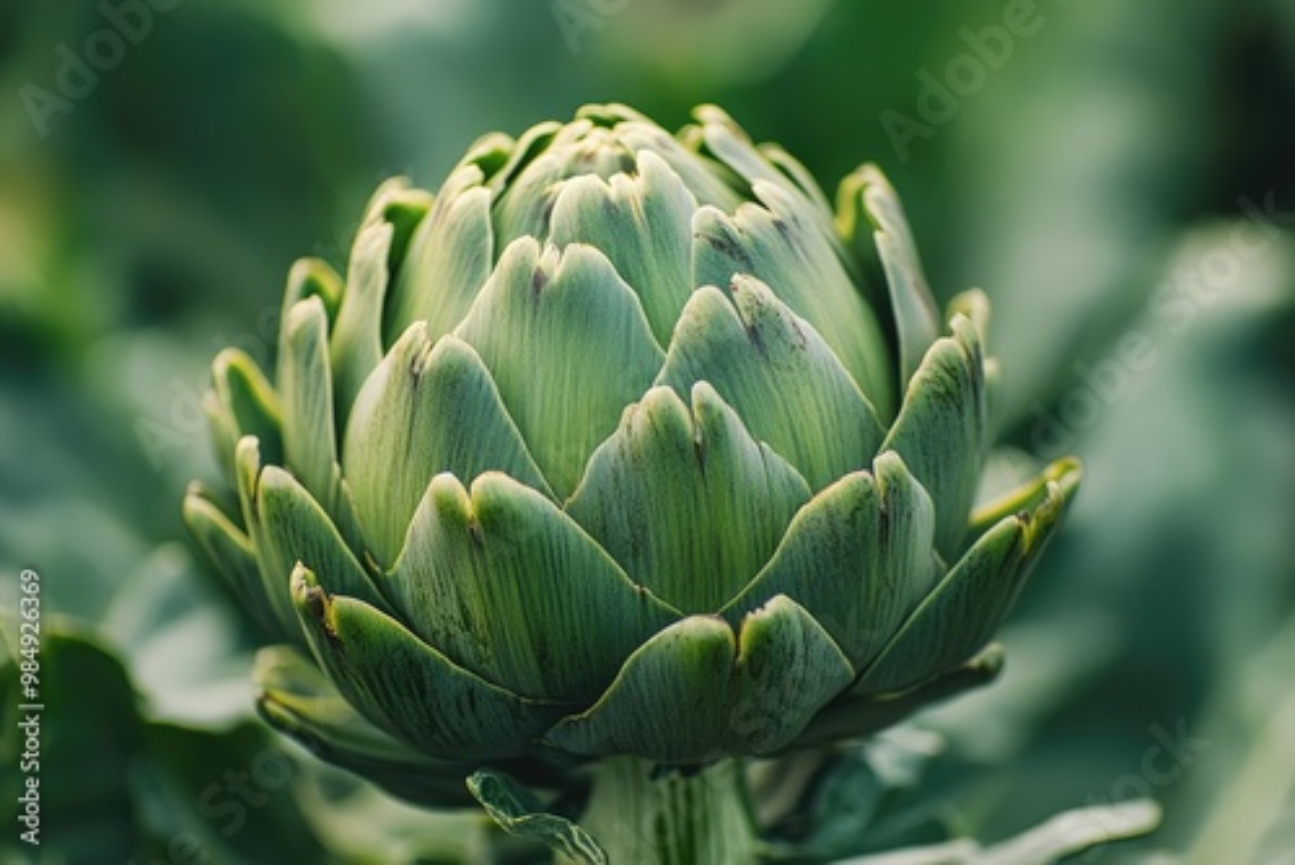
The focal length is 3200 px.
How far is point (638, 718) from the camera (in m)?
0.38
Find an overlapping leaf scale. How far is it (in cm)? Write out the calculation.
Location: (713, 690)
Edges: (550, 741), (840, 651)
Apparent size = √((840 − 550)² + (741 − 651)²) = 304 px
True size ≈ 3.6 cm
Distance = focal length × true size / apparent size = 3200 × 3.6 / 304 = 37.9 cm
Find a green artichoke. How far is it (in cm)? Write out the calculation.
Location: (612, 464)
Edges: (192, 519), (1070, 464)
Apparent size = √((1070 − 192)² + (519 − 464)²) = 880 px
True size ≈ 10.5 cm
Distance = focal length × true size / apparent size = 3200 × 10.5 / 880 = 38.2 cm
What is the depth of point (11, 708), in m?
0.47
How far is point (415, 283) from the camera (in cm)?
40.2
